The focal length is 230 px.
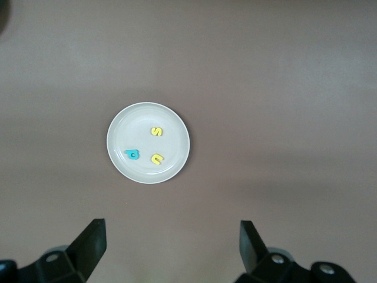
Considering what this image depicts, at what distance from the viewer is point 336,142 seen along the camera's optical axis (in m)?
0.556

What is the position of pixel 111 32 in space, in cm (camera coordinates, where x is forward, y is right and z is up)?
(51.9, -18.1, 25.3)

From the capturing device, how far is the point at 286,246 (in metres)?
0.611

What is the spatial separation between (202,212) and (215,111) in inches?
10.39

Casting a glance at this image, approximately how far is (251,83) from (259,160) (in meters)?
0.188

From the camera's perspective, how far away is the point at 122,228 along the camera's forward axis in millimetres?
614

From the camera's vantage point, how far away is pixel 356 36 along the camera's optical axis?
51.0cm

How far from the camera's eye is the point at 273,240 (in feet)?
1.996

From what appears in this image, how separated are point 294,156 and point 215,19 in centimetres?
37.5

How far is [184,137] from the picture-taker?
545mm

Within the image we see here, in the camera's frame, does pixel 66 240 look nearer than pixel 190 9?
No

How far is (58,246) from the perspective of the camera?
62.8cm

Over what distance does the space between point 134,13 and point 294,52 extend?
0.374m

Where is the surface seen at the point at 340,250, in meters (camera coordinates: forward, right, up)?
(0.610, 0.407, -0.293)

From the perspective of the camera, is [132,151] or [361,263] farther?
[361,263]

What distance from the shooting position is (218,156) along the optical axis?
1.865ft

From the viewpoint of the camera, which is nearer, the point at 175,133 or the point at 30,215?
the point at 175,133
